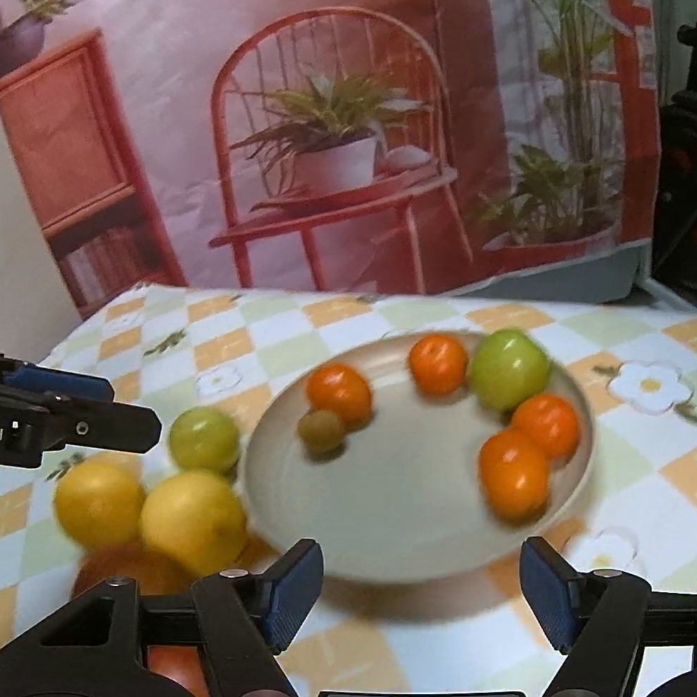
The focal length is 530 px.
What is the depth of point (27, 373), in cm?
19.5
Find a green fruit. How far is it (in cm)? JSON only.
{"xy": [510, 369], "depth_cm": 29.6}
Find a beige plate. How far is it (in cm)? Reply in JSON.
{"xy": [396, 509], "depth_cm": 27.8}
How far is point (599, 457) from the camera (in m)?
0.288
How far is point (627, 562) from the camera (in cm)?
23.3
